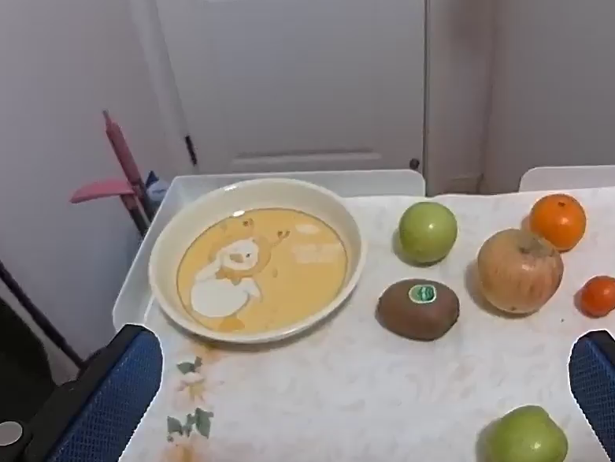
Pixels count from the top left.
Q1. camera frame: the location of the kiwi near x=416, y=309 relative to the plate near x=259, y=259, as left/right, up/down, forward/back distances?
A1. right by 0.140m, then down by 0.027m, then back by 0.082m

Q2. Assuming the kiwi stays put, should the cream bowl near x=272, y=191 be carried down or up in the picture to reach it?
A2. down

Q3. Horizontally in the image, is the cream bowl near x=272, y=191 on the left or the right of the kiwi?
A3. left

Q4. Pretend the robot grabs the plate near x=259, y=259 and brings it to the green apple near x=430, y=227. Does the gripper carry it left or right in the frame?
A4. right

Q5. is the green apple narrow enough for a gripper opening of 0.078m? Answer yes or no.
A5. yes

